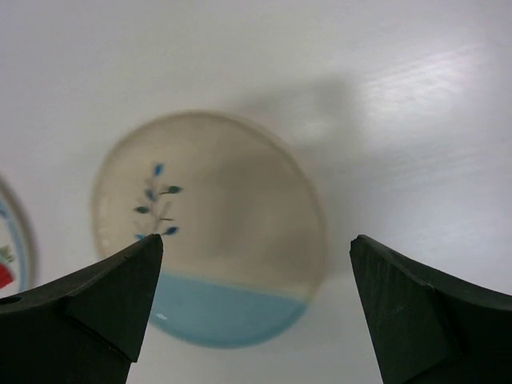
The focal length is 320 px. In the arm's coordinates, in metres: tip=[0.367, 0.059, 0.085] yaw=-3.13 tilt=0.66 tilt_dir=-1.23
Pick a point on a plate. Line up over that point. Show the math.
Plate: pixel (205, 180)
Where the gripper would land: (287, 195)
Gap right in the picture ≈ -0.067 m
Gap up in the picture ≈ 0.010 m
Picture right, in the arm's axes = (cos(yaw), sin(yaw)) = (cos(-3.13), sin(-3.13)) = (-1.000, -0.012)
Picture up, in the arm's axes = (-sin(yaw), cos(yaw)) = (0.012, -1.000)
Move = gap right * picture right + gap up * picture up = -0.067 * (-1.000, -0.012) + 0.010 * (0.012, -1.000) = (0.067, -0.009) m
New position = tip + move = (0.367, 0.059) + (0.067, -0.009) = (0.434, 0.050) m
Length of the move = sqrt(0.067^2 + (-0.009)^2) = 0.068 m
Already lined up (within 0.02 m)? 0.068 >= 0.02, so no
